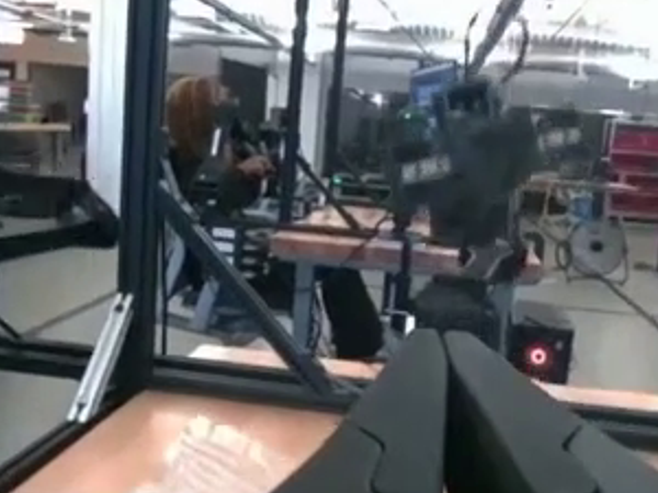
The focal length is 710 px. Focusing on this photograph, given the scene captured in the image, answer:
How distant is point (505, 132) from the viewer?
0.583m

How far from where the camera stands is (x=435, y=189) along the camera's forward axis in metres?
0.608

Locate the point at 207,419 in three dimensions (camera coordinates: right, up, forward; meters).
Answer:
(-0.130, -0.186, 0.768)

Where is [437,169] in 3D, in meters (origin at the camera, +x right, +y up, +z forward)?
(0.094, 0.066, 0.606)

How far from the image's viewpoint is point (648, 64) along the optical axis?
4.564 m

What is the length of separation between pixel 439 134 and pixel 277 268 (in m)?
1.523

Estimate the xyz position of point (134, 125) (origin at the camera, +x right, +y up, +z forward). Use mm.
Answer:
(-203, 127, 759)

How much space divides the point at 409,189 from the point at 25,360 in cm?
53.3

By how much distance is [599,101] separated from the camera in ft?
15.729

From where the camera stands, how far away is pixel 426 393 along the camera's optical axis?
81mm

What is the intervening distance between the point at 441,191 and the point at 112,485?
0.381m

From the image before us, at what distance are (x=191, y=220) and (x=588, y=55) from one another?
4.461 metres

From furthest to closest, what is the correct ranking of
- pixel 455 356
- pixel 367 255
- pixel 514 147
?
pixel 367 255 > pixel 514 147 > pixel 455 356

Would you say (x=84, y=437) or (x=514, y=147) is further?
(x=84, y=437)

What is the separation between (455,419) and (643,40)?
507.4 centimetres

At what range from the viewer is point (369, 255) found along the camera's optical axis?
1944mm

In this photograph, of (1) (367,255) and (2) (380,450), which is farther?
(1) (367,255)

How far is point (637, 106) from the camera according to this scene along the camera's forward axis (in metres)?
4.764

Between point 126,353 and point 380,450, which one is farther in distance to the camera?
point 126,353

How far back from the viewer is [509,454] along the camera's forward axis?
6.8 cm

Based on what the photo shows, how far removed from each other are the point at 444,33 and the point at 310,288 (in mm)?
2883

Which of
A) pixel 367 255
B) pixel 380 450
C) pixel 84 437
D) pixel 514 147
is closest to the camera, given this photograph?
pixel 380 450

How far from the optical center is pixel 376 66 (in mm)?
4600
